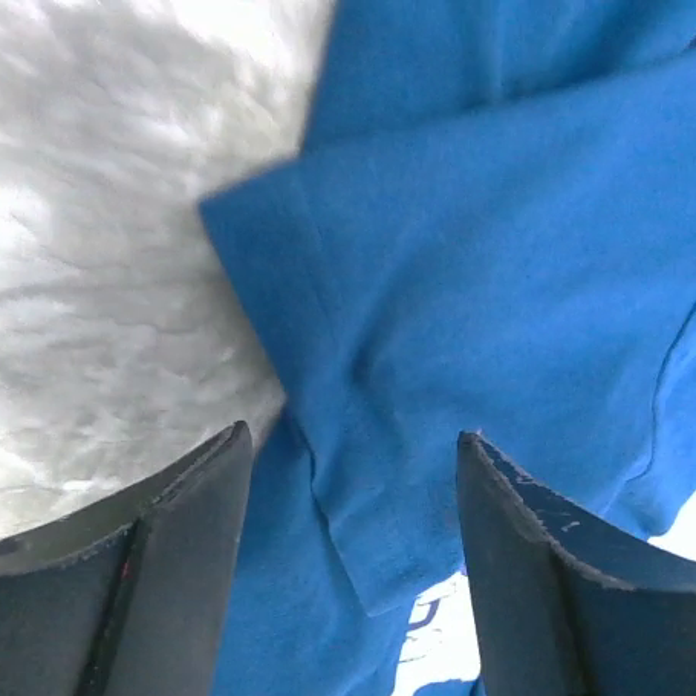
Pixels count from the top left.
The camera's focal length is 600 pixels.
1. For this image, determine the depth of the t-shirt seen at <536, 202>.
Options: 9.9 centimetres | 31.6 centimetres | 56.6 centimetres | 17.7 centimetres
17.7 centimetres
2. For the next grasp on the t-shirt seen at <536, 202>, shift left or shift right?
Options: left | right
right
